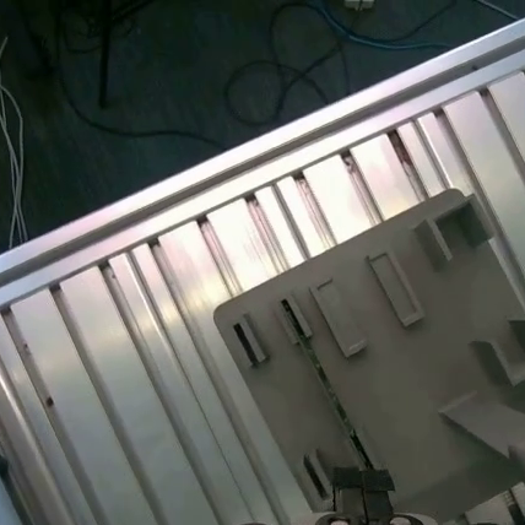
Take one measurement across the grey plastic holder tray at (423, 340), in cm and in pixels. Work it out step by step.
Actual size ~ 21.3 cm
Opposite edges: (338, 246), (471, 505)
Size in pixels = sqrt((471 - 338)**2 + (505 - 246)**2) = 291 px
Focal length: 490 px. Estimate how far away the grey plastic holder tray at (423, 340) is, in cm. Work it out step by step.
Distance from the camera = focal length * actual size / size in pixels = 490 * 21.3 / 291 = 35.9 cm
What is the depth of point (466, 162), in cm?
37.2
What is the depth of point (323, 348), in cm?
35.3
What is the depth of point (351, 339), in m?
0.346
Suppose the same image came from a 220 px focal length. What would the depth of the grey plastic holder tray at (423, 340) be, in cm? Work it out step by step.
Distance from the camera = focal length * actual size / size in pixels = 220 * 21.3 / 291 = 16.1 cm
